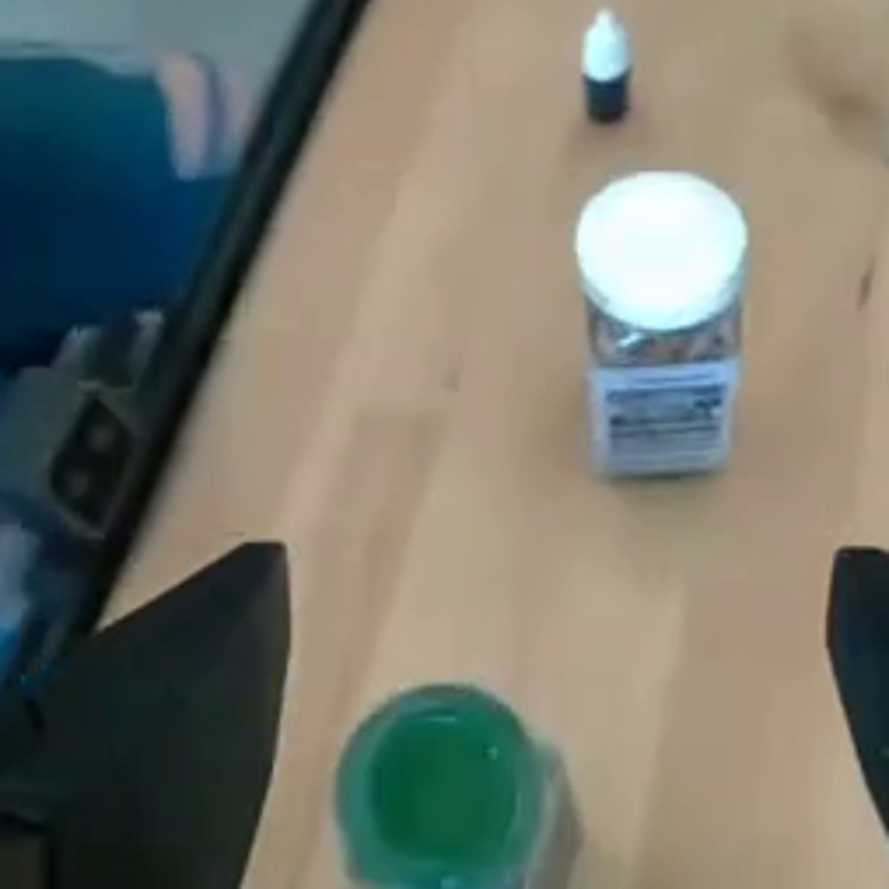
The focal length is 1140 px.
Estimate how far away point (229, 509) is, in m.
0.40
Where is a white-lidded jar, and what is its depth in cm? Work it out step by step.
Location: (659, 222)
Edge pixels: (589, 323), (740, 323)
Span in the image = 740 − 589 = 151 px
Physical span ≈ 4.0 cm
Depth = focal length × physical span ÷ span in the image = 1140 × 4.0 ÷ 151 = 30.2 cm
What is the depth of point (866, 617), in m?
0.10
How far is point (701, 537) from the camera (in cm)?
37.0
